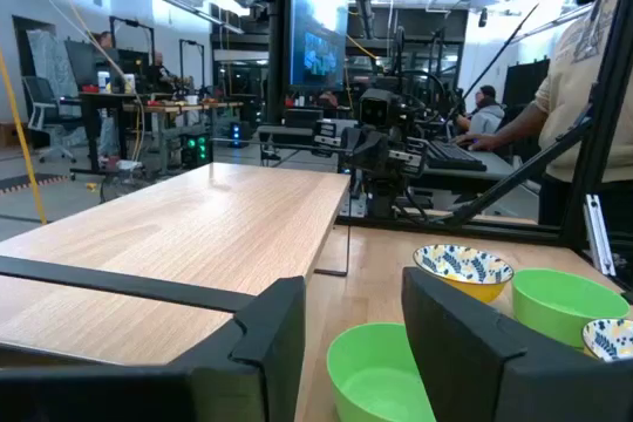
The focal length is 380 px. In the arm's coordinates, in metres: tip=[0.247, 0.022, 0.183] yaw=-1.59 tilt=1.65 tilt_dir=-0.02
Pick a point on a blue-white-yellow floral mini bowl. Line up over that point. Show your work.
Blue-white-yellow floral mini bowl: pixel (618, 339)
Going straight down, the gripper lands at: (337, 415)
Error right in the picture ≈ 0.298 m
Error up in the picture ≈ 0.224 m
Picture right, in the arm's axes = (cos(yaw), sin(yaw)) = (cos(-1.59), sin(-1.59)) = (-0.019, -1.000)
Picture up, in the arm's axes = (-sin(yaw), cos(yaw)) = (1.000, -0.019)
Move = error right × picture right + error up × picture up = 0.298 × (-0.019, -1.000) + 0.224 × (1.000, -0.019) = (0.218, -0.302) m
New position = tip + move = (0.247, 0.022) + (0.218, -0.302) = (0.465, -0.280) m
Distance to move = √(0.218² + (-0.302)²) = 0.372 m
Lined up before moving (within 0.02 m)? 0.372 ≥ 0.02, so no
